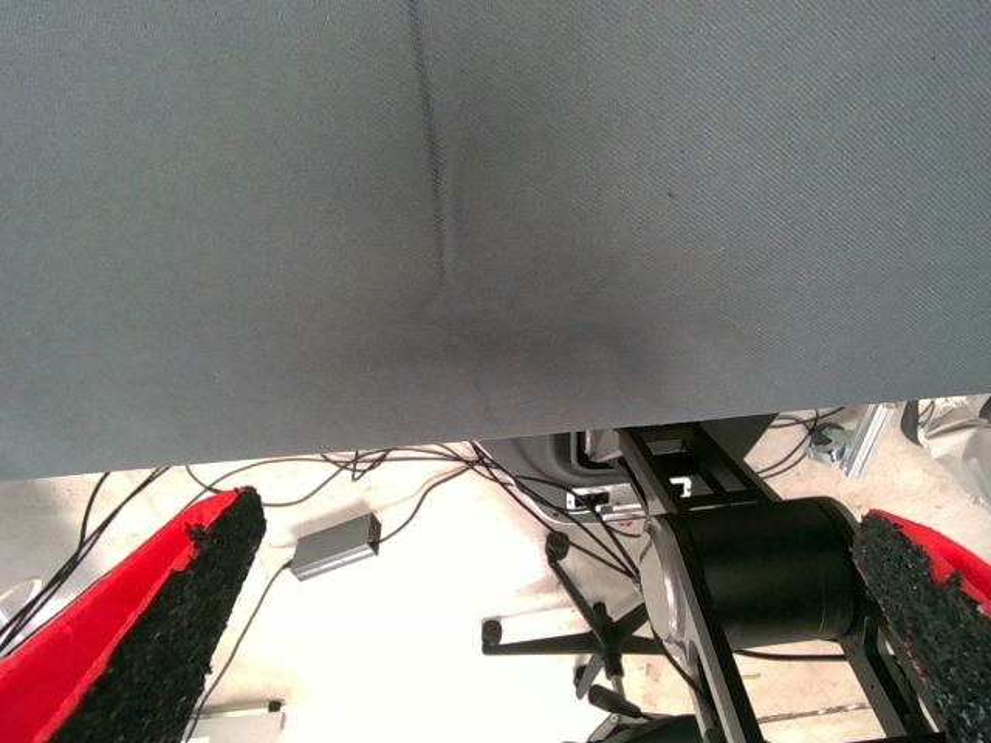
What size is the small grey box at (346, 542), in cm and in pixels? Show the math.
Actual size: about 22.2 cm
Endpoints: (291, 562), (380, 531)
Size in pixels = sqrt((380 - 291)^2 + (562 - 531)^2) = 94 px
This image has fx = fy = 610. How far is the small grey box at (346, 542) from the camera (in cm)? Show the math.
Distance from the camera = focal length * actual size / size in pixels = 610 * 22.2 / 94 = 144.1 cm
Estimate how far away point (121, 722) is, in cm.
6.2
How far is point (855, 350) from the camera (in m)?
0.214
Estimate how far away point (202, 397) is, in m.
0.201
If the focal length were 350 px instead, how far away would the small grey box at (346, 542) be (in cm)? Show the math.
Distance from the camera = focal length * actual size / size in pixels = 350 * 22.2 / 94 = 82.7 cm
